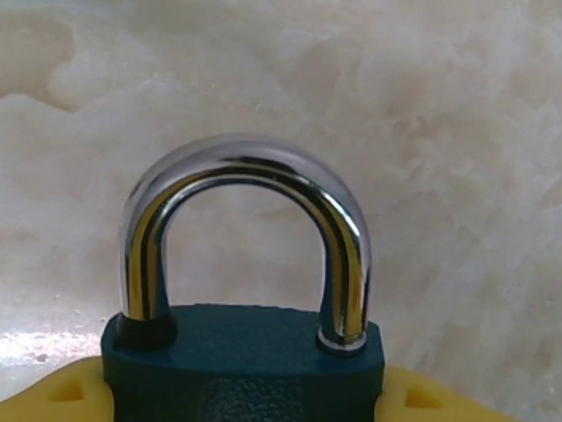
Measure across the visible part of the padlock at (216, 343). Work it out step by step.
Actual size: about 3.6 cm
Endpoints: (101, 343), (381, 343)
Apparent size = 381 - 101 = 280 px
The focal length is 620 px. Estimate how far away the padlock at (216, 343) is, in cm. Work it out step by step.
Distance from the camera = focal length * actual size / apparent size = 620 * 3.6 / 280 = 8.0 cm
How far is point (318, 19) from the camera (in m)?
0.219
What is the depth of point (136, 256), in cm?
7.7
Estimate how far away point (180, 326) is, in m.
0.084
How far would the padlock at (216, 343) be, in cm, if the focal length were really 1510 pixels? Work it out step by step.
Distance from the camera = focal length * actual size / apparent size = 1510 * 3.6 / 280 = 19.4 cm
